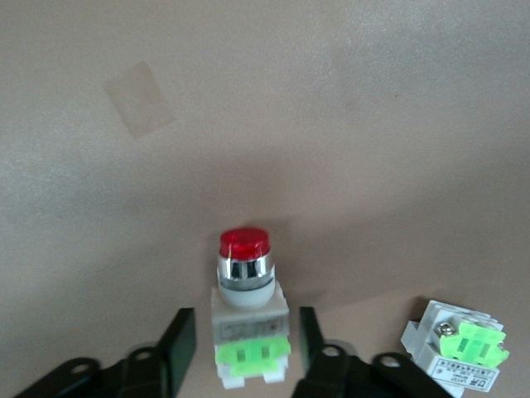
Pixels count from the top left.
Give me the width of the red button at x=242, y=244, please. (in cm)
2.3 cm.
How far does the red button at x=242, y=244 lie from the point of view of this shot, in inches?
5.9 in.
